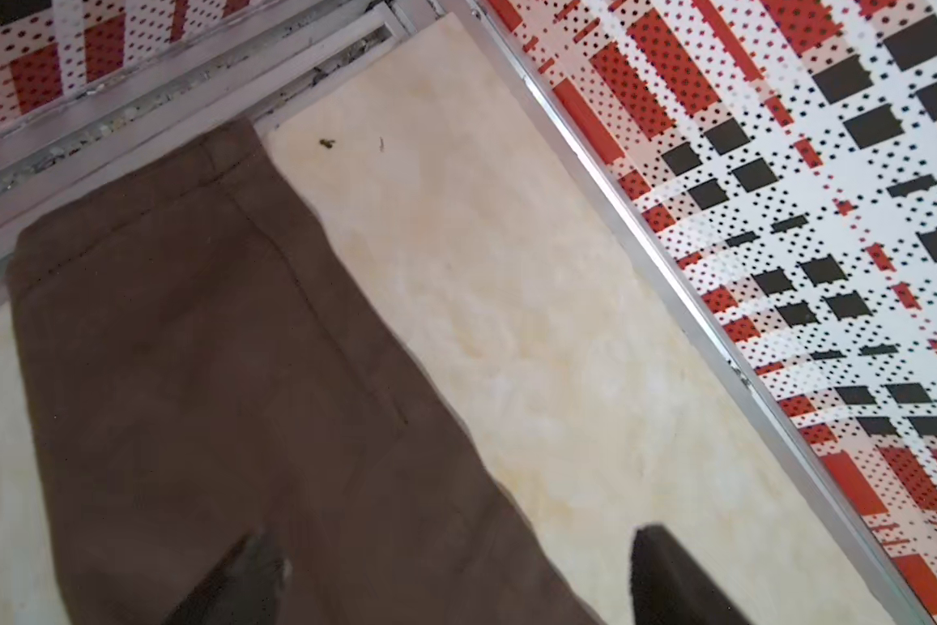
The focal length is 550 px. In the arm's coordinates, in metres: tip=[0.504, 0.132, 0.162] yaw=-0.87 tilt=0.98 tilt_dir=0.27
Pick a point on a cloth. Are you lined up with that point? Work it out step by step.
Cloth: pixel (230, 402)
Where the gripper would land if lowered straight down: (251, 519)
Gap right in the image ≈ -0.013 m
Gap up in the image ≈ 0.040 m
Image right, in the arm's axes = (cos(yaw), sin(yaw)) = (cos(-0.87), sin(-0.87)) = (0.645, -0.764)
Image up, in the arm's axes = (-sin(yaw), cos(yaw)) = (0.764, 0.645)
Move = gap right · image right + gap up · image up = -0.013 · (0.645, -0.764) + 0.040 · (0.764, 0.645) = (0.022, 0.036) m
Goal = tip + move = (0.504, 0.132) + (0.022, 0.036) = (0.526, 0.168) m
Length of the move = √(0.022² + 0.036²) = 0.042 m
Lined up (within 0.02 m)? 0.042 ≥ 0.02, so no
